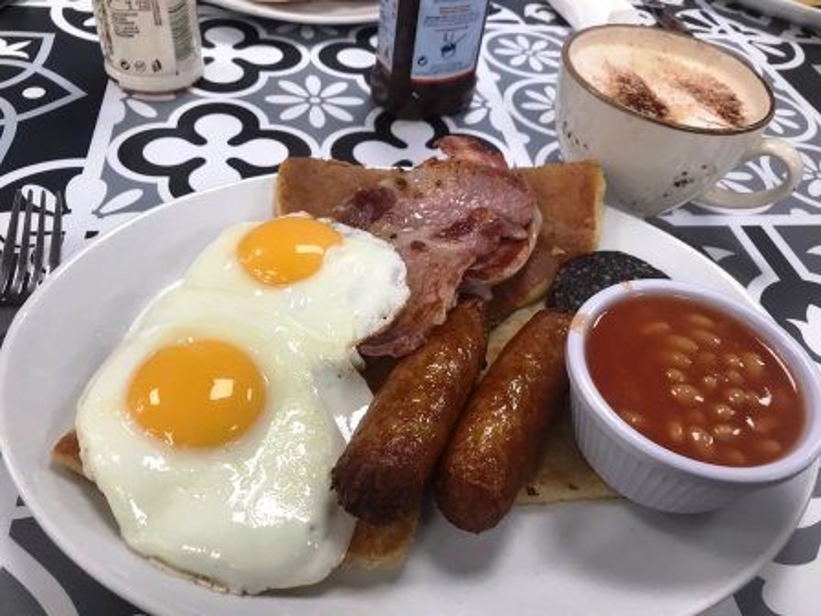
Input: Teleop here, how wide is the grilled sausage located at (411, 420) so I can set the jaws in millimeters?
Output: 29 millimeters
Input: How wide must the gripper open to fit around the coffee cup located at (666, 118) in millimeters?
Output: 88 millimeters
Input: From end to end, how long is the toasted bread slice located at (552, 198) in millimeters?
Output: 150 millimeters
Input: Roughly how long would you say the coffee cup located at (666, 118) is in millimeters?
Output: 125 millimeters
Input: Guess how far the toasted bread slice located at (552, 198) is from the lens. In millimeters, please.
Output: 537 millimeters
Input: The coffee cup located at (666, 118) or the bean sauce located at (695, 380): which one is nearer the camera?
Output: The bean sauce
